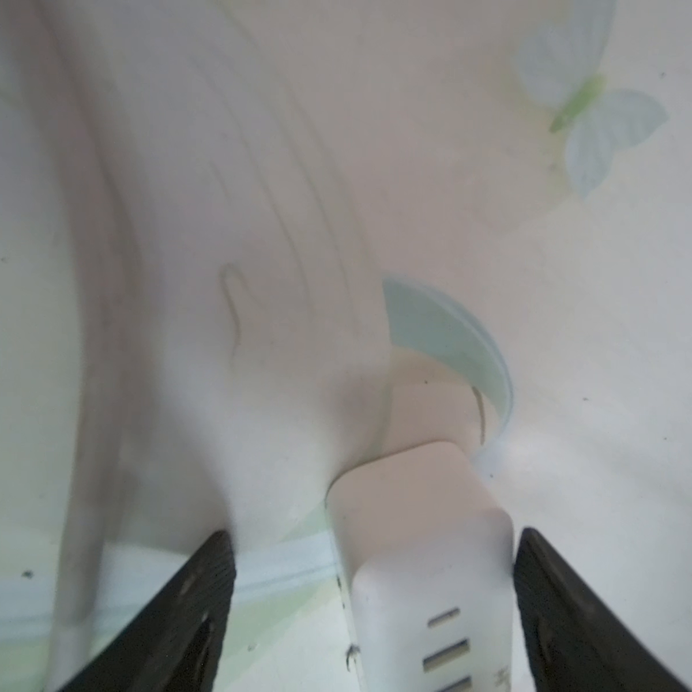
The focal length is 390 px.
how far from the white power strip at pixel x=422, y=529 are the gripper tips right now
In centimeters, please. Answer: 1.8 centimeters, roughly.
